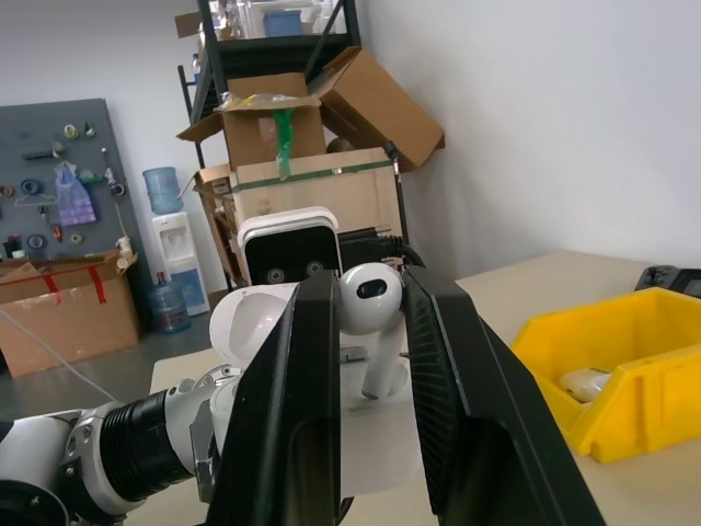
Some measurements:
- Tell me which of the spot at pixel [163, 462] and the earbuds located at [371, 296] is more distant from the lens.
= spot at pixel [163, 462]
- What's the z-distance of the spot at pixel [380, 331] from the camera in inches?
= 3.9
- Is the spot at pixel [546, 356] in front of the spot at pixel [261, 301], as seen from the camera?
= no
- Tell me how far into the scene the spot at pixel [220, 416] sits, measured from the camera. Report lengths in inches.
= 6.1
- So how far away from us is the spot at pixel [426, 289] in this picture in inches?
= 3.1
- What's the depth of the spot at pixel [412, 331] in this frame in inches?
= 3.3
